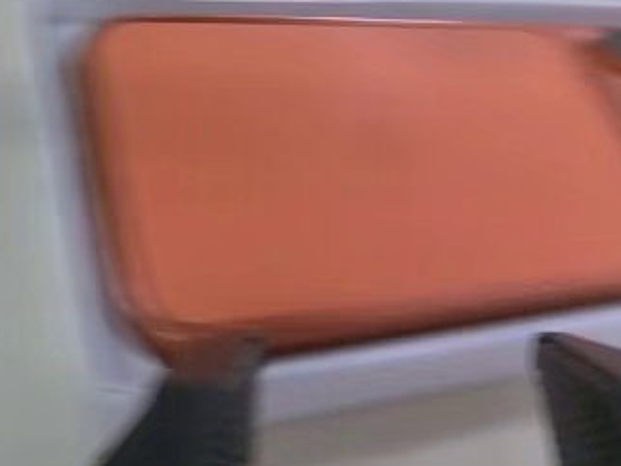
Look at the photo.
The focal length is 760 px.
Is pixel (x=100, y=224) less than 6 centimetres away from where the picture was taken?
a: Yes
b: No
b

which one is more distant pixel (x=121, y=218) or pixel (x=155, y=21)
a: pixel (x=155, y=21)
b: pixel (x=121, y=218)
a

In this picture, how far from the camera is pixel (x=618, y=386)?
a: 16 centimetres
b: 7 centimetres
b

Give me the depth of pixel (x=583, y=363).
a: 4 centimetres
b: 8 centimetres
b

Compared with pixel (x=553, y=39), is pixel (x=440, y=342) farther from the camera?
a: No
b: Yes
a

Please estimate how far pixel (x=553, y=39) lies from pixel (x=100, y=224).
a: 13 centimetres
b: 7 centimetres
a

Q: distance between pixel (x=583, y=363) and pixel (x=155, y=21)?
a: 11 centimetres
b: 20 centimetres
a

